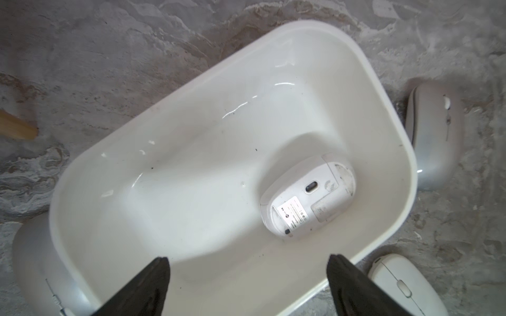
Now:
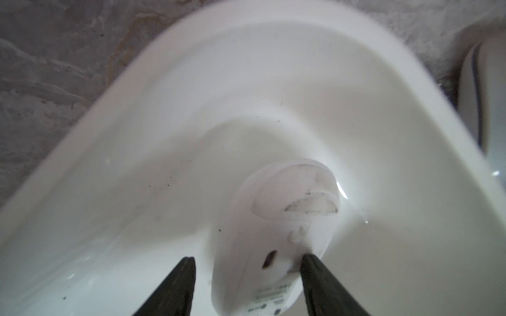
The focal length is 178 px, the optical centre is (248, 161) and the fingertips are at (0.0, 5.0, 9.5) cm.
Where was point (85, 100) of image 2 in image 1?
[207, 57]
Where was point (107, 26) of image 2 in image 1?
[231, 26]
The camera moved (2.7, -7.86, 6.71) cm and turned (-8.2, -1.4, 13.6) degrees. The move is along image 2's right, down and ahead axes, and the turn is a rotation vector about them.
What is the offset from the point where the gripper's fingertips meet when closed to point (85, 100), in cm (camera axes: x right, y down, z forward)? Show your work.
Match in image 1: (207, 57)
Lens distortion: small
Corrected for the turn = (207, 57) rotated by (8.2, 1.4, -13.6) degrees = (179, 34)
Parallax in x = 179 − 85 = 94 px
Pixels from centre = 179 − 248 = -69 px
Depth = (focal length × move right − pixels from centre × move ahead) ÷ parallax = (178 × 2.7 − (-69) × 6.71) ÷ 94 = (480.6 − (-462.99)) ÷ 94 = 943.59 ÷ 94 = 10.0 cm
Right of the camera ≈ -9.2 cm
Down from the camera ≈ -3.2 cm
From the fingertips = (right, down, depth) − fingertips = (-9.2, -3.2, 10.0) − (0.0, 5.0, 9.5) = (-9.2, -8.2, 0.5) cm
Between the fingers? no
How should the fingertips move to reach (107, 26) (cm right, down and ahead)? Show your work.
Match in image 1: (231, 26)
Lens distortion: small
Corrected for the turn = (231, 26) rotated by (8.2, 1.4, -13.6) degrees = (195, -10)
Parallax in x = 195 − 107 = 88 px
Pixels from centre = 195 − 248 = -53 px
Depth = (focal length × move right − pixels from centre × move ahead) ÷ parallax = (178 × 2.7 − (-53) × 6.71) ÷ 88 = (480.6 − (-355.63)) ÷ 88 = 836.23 ÷ 88 = 9.5 cm
Right of the camera ≈ -7.5 cm
Down from the camera ≈ -6.8 cm
From the fingertips = (right, down, depth) − fingertips = (-7.5, -6.8, 9.5) − (0.0, 5.0, 9.5) = (-7.5, -11.8, 0.0) cm
Between the fingers? no
